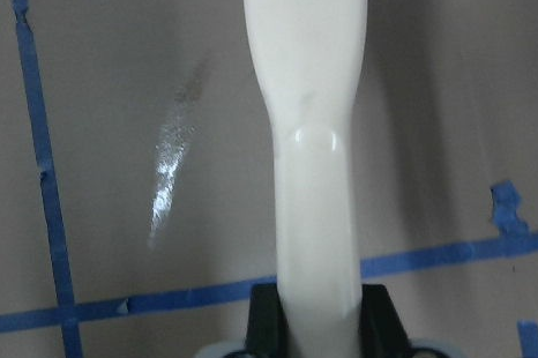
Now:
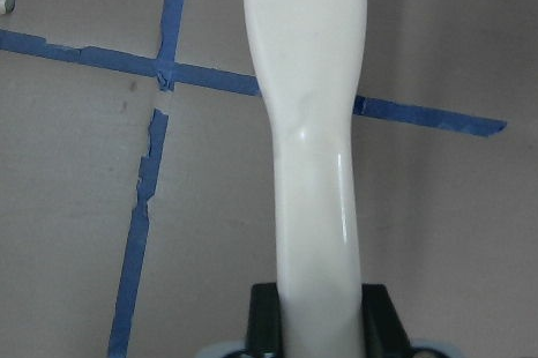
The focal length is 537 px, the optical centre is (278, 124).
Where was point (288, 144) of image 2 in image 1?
moved
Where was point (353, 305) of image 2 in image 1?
moved
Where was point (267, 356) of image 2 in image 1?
on the gripper
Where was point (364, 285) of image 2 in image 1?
on the gripper
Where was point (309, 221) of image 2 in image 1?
moved
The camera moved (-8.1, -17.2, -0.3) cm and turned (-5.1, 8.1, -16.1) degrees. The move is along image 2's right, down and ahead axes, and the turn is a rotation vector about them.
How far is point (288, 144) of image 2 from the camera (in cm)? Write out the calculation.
In image 1: it moved, so can't triangulate
Estimated depth ≈ 15.4 cm
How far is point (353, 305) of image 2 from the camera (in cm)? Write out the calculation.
In image 1: it moved, so can't triangulate
Estimated depth ≈ 14.5 cm
